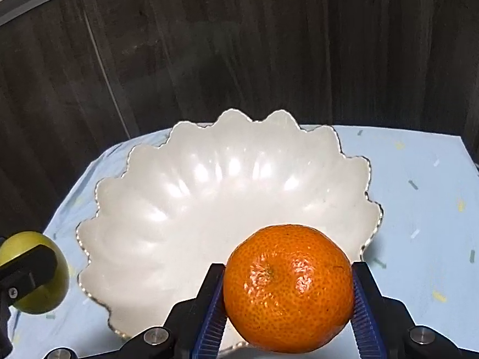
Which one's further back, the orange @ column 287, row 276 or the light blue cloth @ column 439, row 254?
light blue cloth
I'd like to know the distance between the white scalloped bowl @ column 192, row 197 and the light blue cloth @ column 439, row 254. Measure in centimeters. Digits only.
27.6
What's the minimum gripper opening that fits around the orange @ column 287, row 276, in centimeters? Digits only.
4.1
